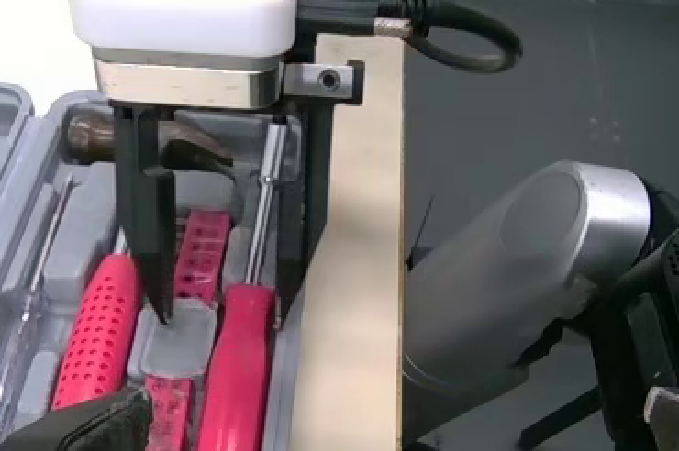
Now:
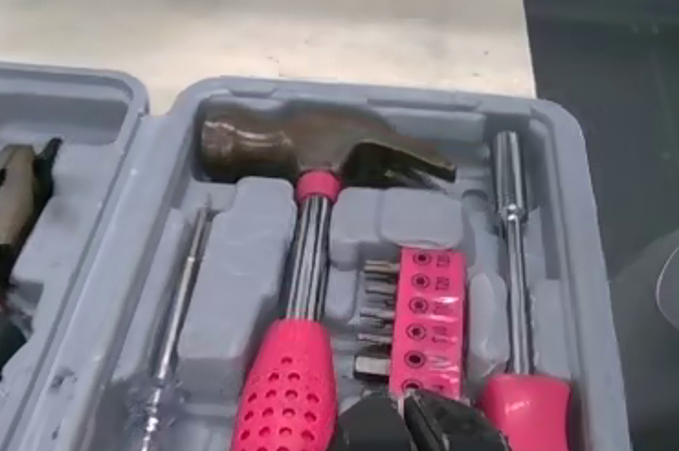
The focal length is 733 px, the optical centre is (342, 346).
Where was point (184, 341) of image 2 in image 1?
[47, 268]
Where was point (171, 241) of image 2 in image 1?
[43, 205]
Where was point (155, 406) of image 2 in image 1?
[27, 305]
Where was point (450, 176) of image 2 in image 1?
[229, 163]
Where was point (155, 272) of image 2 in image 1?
[30, 224]
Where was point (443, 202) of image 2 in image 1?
[223, 180]
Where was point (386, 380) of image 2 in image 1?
[171, 290]
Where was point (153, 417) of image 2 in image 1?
[26, 312]
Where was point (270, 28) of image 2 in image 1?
hidden
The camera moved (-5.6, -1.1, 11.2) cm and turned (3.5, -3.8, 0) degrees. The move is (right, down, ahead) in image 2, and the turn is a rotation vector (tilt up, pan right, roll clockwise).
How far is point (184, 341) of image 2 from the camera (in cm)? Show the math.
Same point in image 1: (47, 268)
Lens distortion: small
With the camera's turn undone = (47, 268) rotated by (-3.5, 3.8, 0) degrees = (103, 314)
Parallax in x = 103 - 184 = -81 px
Pixels from centre = 103 - 342 = -239 px
Depth = (focal length * move right - pixels from centre * move ahead) / parallax = (733 * (-5.6) - (-239) * 11.2) / (-81) = (-4104.8 - (-2676.8)) / (-81) = -1428 / (-81) = 17.6 cm
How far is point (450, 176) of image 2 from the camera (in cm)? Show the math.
Same point in image 1: (229, 163)
Lens distortion: small
With the camera's turn undone = (229, 163) rotated by (-3.5, 3.8, 0) degrees = (280, 211)
Parallax in x = 280 - 450 = -170 px
Pixels from centre = 280 - 342 = -62 px
Depth = (focal length * move right - pixels from centre * move ahead) / parallax = (733 * (-5.6) - (-62) * 11.2) / (-170) = (-4104.8 - (-694.4)) / (-170) = -3410.4 / (-170) = 20.1 cm
